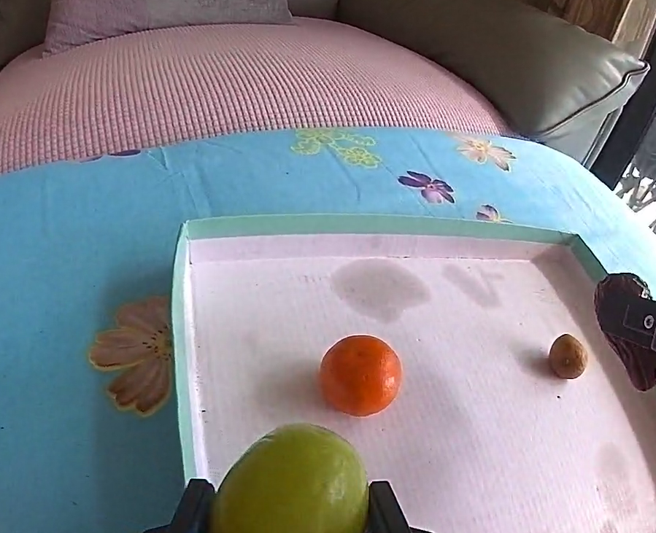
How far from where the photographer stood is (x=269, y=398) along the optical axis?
0.197m

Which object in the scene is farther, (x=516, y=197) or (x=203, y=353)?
(x=516, y=197)

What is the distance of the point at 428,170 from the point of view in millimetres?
391

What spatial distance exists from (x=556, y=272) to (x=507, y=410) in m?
0.154

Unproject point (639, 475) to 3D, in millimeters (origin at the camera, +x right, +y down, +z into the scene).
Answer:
(195, 110, 203)

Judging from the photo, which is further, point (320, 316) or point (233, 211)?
point (233, 211)

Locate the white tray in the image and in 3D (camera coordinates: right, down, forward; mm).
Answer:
(532, 488), at (105, 103, 186)

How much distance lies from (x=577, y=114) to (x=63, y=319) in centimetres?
68.1

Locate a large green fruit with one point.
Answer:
(287, 517)

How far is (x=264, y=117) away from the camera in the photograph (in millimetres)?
434

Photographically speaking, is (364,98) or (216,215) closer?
(216,215)

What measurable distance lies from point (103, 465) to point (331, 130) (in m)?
0.347

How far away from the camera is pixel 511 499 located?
0.180m

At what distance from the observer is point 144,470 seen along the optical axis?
161 mm

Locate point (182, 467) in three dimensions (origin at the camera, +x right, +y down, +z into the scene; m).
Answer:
(-0.061, 0.083, 0.166)

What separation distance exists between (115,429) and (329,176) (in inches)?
9.64

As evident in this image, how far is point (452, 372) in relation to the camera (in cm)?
22.9

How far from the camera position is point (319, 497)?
8.6cm

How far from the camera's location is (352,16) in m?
0.847
